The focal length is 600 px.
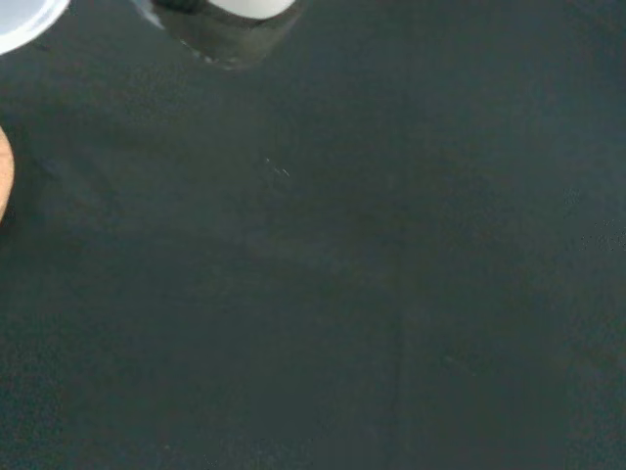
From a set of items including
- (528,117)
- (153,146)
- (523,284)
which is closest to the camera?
(153,146)

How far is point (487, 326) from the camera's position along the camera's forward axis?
433 mm

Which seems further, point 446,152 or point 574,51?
point 574,51

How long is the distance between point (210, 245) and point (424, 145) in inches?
7.94

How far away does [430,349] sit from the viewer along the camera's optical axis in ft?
1.309

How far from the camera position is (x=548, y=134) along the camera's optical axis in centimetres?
55.2

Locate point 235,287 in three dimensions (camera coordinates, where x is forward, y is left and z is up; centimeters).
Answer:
(33.8, 4.6, -2.9)

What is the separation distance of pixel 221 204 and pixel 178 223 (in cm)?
3.0

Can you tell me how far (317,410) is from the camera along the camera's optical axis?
339 millimetres

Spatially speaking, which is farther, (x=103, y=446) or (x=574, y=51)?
(x=574, y=51)

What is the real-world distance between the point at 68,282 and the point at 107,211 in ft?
0.139

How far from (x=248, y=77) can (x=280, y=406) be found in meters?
0.208

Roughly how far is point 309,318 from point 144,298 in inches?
3.89

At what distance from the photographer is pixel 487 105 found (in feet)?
1.704

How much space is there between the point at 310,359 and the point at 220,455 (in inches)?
2.94

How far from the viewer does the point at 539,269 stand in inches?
19.01

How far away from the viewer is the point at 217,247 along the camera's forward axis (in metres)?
0.341

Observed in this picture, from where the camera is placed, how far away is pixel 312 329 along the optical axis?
14.02 inches

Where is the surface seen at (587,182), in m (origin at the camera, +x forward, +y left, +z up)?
(0.558, -0.251, 0.049)

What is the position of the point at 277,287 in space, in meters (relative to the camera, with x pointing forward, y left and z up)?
(0.353, 0.023, -0.030)

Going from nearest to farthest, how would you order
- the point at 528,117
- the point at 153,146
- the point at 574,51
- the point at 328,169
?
the point at 153,146 → the point at 328,169 → the point at 528,117 → the point at 574,51

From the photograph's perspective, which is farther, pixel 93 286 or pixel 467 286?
pixel 467 286

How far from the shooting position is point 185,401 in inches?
11.91
